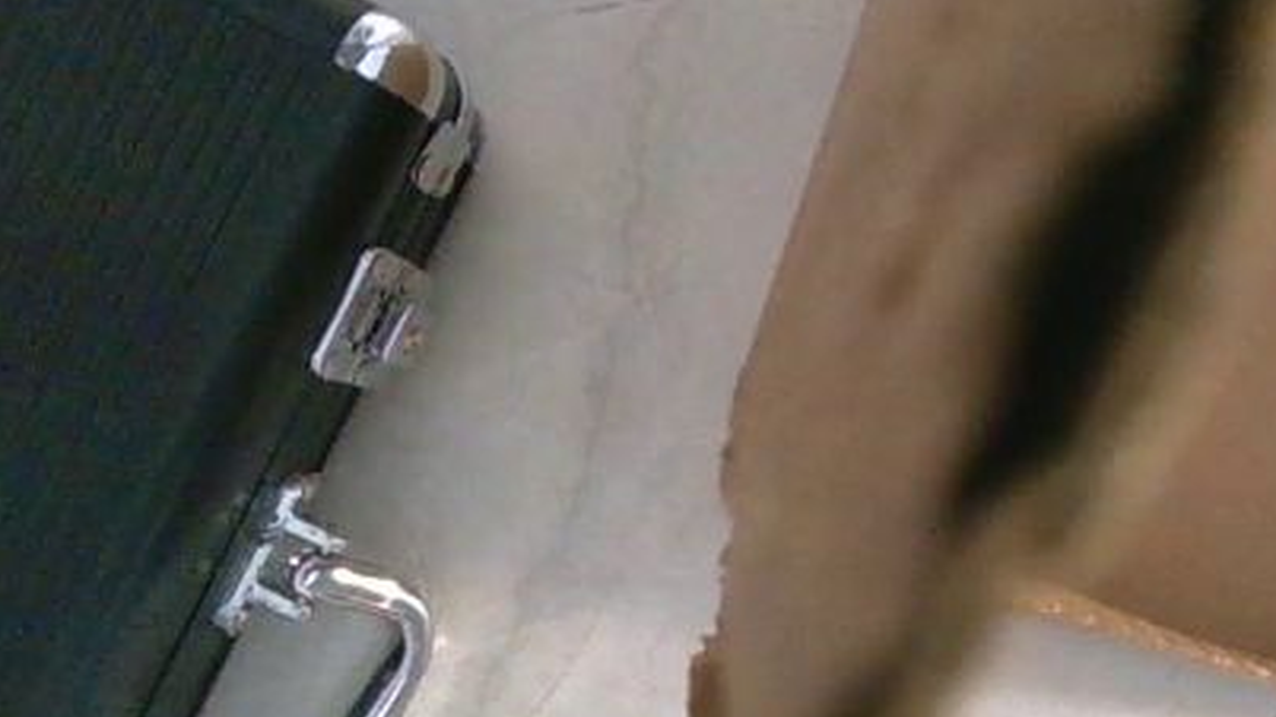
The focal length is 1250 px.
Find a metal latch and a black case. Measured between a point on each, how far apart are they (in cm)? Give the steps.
Metal latch: at (376, 331), depth ~ 24.3 cm
Black case: at (106, 150), depth ~ 21.4 cm
Gap across the image ~ 4.8 cm
Depth gap = 24.3 - 21.4 = 2.9 cm
Distance = sqrt(gap across the image**2 + depth gap**2) = sqrt(4.8**2 + 2.9**2) = 5.6 cm
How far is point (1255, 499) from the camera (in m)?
0.274
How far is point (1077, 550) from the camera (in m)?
0.272
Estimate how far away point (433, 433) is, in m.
0.278
